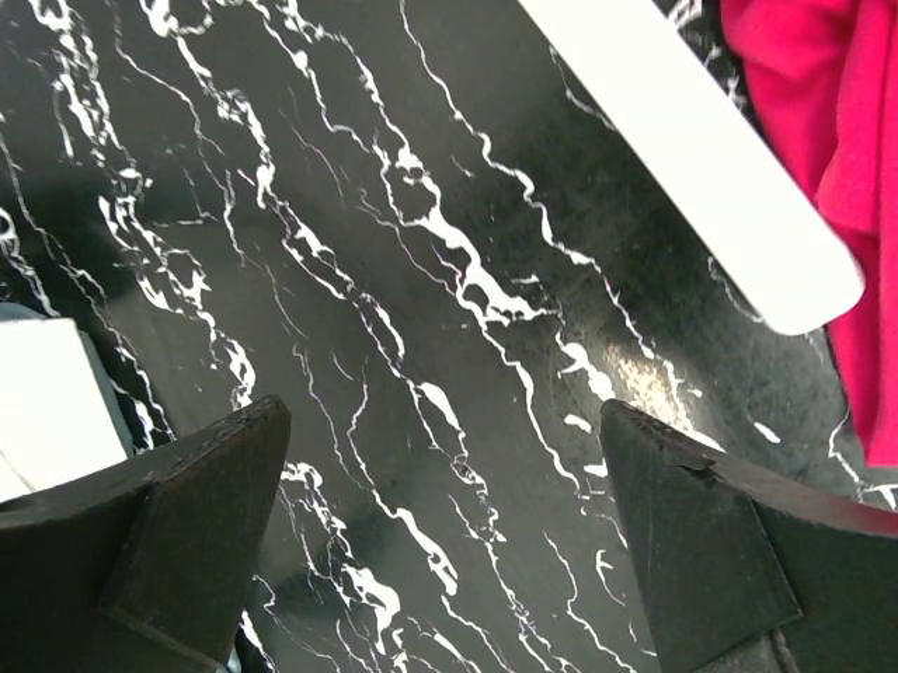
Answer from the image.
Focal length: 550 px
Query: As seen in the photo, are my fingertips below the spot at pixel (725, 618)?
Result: no
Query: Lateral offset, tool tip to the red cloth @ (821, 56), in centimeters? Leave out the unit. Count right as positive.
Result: 10.8
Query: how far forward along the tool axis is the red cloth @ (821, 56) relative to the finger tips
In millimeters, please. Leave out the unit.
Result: 82
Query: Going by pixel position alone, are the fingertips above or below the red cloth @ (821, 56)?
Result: below
